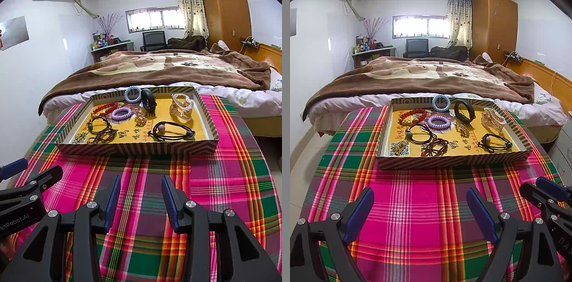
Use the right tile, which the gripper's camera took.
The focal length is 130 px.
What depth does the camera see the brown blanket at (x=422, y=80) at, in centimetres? 76.2 cm
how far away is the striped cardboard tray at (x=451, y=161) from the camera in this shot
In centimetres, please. 21.9 cm
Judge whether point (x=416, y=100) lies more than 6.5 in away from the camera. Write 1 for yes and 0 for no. 1
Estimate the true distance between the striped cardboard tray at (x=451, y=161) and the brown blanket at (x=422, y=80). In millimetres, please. 684 mm
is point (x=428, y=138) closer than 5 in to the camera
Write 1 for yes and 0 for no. 0
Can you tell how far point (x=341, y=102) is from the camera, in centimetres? 50.9 cm
